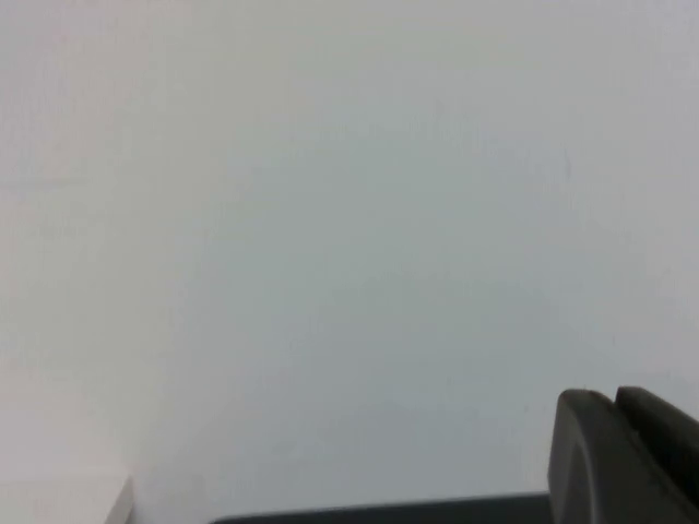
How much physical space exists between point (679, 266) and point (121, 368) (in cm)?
58.4

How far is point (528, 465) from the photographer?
2.430ft

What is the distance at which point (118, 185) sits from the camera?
647 mm

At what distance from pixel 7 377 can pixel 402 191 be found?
0.450 meters

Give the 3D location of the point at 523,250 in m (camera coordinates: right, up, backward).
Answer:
(0.174, 0.018, -0.675)

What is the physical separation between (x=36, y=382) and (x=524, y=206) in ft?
1.746

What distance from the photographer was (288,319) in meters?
0.686

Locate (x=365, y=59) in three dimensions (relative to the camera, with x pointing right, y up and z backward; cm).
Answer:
(1.2, 19.7, -62.8)

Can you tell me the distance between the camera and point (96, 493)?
71.2cm

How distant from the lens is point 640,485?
0.083 metres

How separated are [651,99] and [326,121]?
1.030ft

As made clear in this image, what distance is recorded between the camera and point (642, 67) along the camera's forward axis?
2.092 feet

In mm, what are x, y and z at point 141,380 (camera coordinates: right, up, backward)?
(-220, -117, -698)

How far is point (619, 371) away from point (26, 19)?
67.8cm

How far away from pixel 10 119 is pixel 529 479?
0.651 meters

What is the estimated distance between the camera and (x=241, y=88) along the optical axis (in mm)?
630

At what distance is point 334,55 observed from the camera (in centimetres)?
62.6

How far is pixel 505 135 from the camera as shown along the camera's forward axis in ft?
2.128
